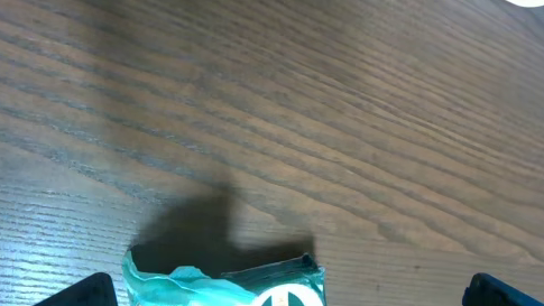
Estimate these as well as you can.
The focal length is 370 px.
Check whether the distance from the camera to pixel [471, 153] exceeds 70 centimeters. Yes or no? no
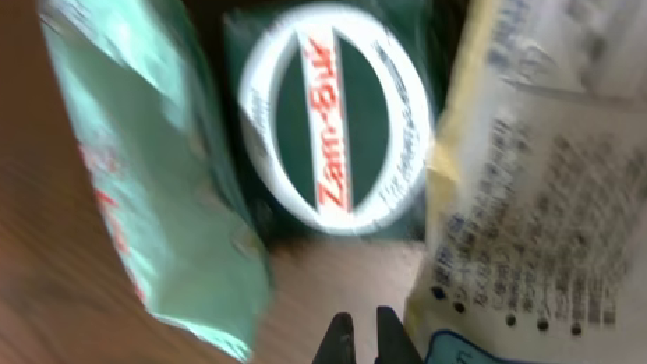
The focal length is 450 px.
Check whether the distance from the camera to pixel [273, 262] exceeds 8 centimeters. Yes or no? yes
